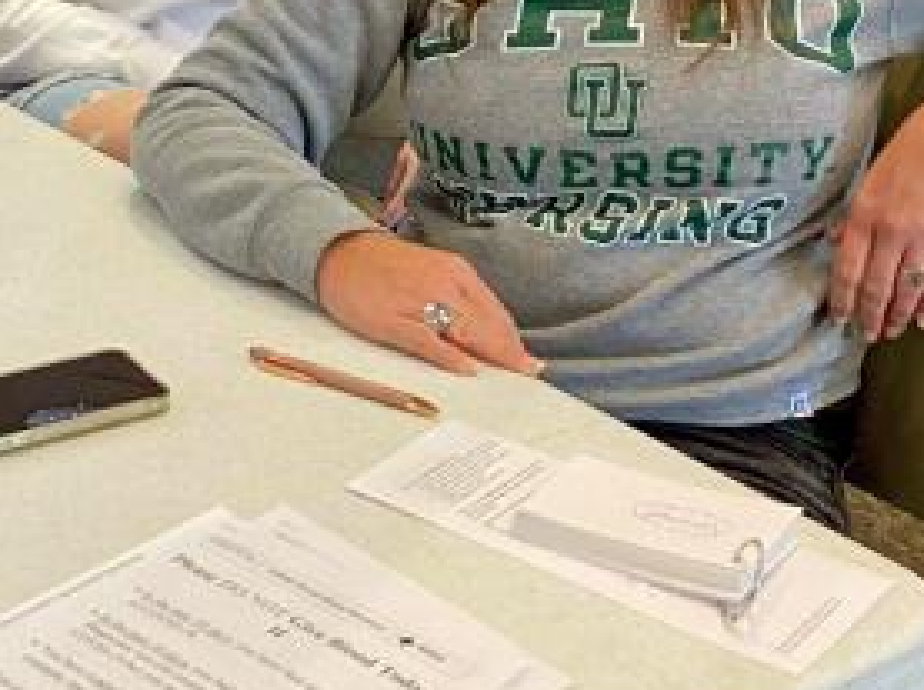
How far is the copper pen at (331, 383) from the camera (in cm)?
120.1
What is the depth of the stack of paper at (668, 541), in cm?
102.8
